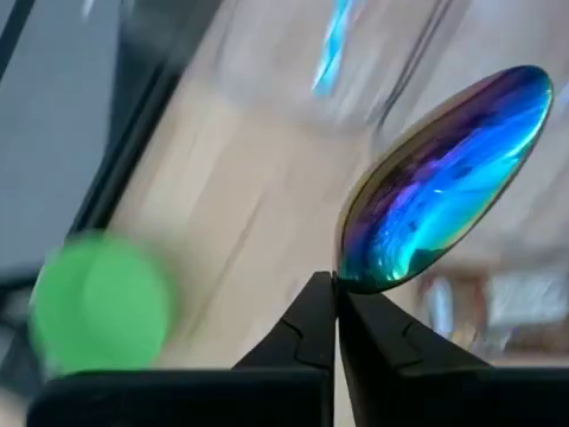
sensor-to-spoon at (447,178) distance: 0.077 metres
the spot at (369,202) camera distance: 0.083 metres
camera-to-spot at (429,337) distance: 0.066 metres
